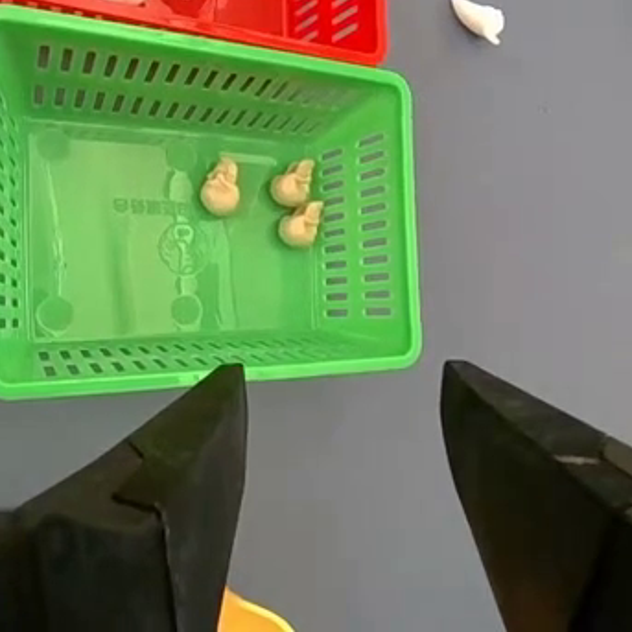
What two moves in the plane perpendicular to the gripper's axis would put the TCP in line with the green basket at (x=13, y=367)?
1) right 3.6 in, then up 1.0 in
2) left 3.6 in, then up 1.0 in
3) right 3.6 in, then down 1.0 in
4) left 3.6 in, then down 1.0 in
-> 4)
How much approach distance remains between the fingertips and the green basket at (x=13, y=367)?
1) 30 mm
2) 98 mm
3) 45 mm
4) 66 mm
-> 4)
